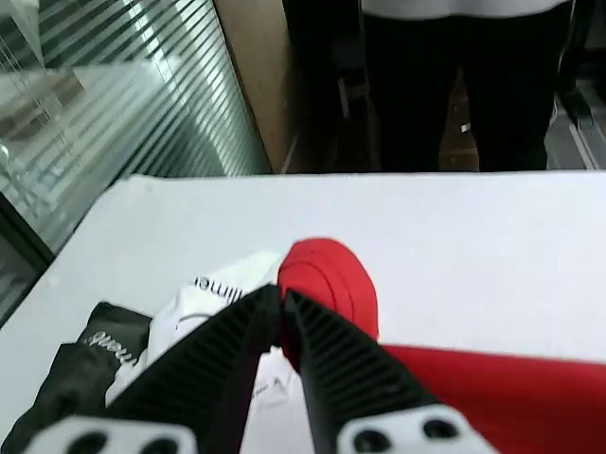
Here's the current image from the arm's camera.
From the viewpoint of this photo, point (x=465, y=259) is 18.5in away.
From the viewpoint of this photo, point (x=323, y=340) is 4.2in away.
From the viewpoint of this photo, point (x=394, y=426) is 2.9in away.
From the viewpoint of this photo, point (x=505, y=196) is 20.7in away.
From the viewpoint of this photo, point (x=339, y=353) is 4.0in away.
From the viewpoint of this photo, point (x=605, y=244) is 18.0in away.
